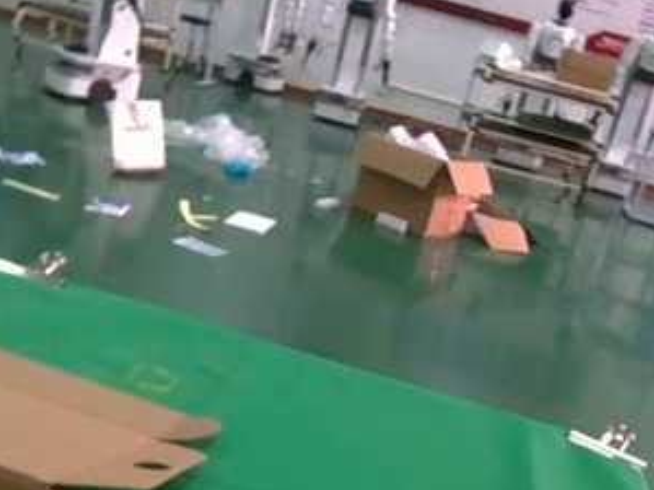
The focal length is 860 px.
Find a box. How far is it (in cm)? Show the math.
Position in the image: (434, 193)
Endpoints: (359, 172), (471, 205)
Apparent span = sqrt((471 - 359)^2 + (205 - 172)^2) = 117 px
Actual span ≈ 59.0 cm
Distance from the camera = focal length * actual span / apparent span = 860 * 59.0 / 117 = 433.7 cm
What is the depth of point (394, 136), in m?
4.41
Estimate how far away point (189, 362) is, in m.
0.76
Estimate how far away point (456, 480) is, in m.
0.68
